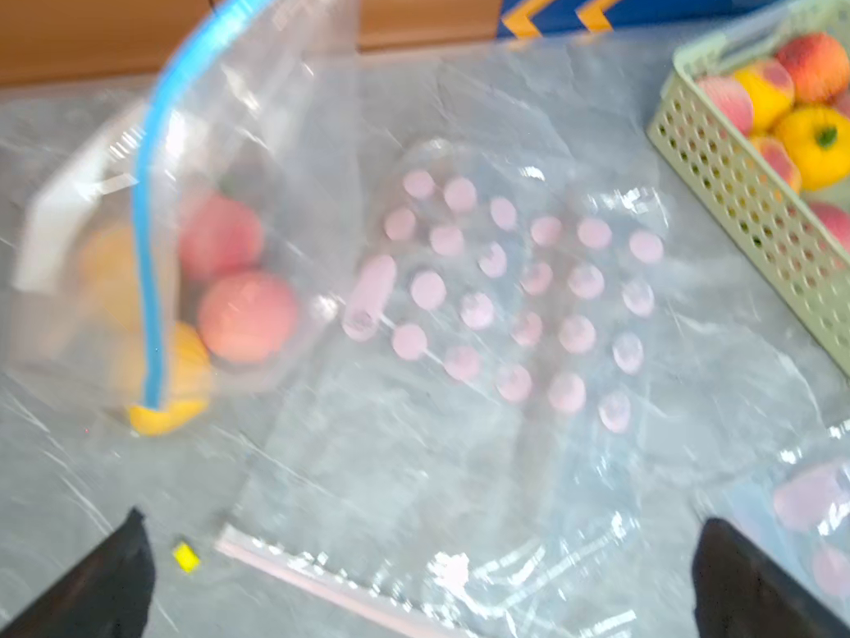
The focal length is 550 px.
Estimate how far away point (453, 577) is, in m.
0.348
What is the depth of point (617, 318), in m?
0.414
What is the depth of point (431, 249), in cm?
44.3
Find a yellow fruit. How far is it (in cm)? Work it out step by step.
Location: (814, 132)
Edge pixels: (801, 107), (840, 179)
Span in pixels = √((840 − 801)² + (179 − 107)²) = 82 px
Physical span ≈ 6.5 cm
Distance from the camera = focal length × physical span / span in pixels = 550 × 6.5 / 82 = 43.6 cm
